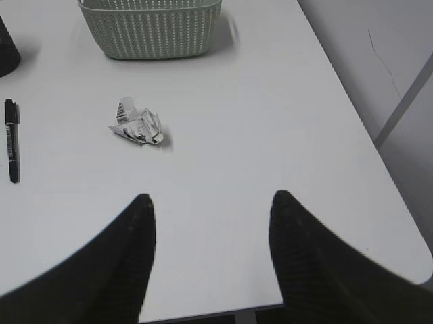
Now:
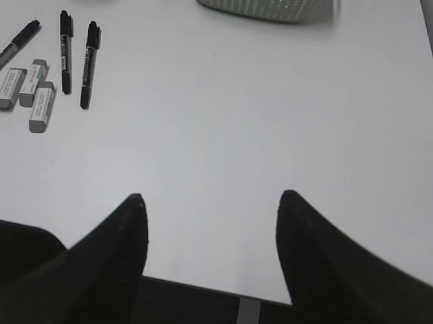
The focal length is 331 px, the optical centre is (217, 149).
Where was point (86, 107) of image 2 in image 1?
[17, 180]
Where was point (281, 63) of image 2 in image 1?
[198, 92]
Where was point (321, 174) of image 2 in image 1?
[258, 178]
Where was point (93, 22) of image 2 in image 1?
[8, 99]
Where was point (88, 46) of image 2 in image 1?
[7, 123]
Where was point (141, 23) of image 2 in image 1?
[57, 88]
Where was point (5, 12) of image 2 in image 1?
out of view
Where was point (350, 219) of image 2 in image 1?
hidden
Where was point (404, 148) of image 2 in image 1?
[322, 135]
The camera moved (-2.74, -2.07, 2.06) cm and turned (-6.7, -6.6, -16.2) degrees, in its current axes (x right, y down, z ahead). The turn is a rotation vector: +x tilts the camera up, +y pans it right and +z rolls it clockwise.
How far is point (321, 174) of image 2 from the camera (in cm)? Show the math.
Match in image 1: (258, 178)
Lens distortion: small
Without the rotation = (258, 178) rotated by (6.7, 6.6, 16.2) degrees = (292, 156)
Disparity in x = 292 - 321 = -29 px
Pixels from centre = 292 - 217 = 75 px
Depth = (focal length * move right - pixels from centre * move ahead) / disparity = (331 * (-2.74) - 75 * 2.06) / (-29) = (-906.94 - 154.5) / (-29) = -1061.44 / (-29) = 36.6 cm
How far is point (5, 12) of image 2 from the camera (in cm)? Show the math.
Match in image 1: out of view, so can't triangulate
Depth: about 45.0 cm
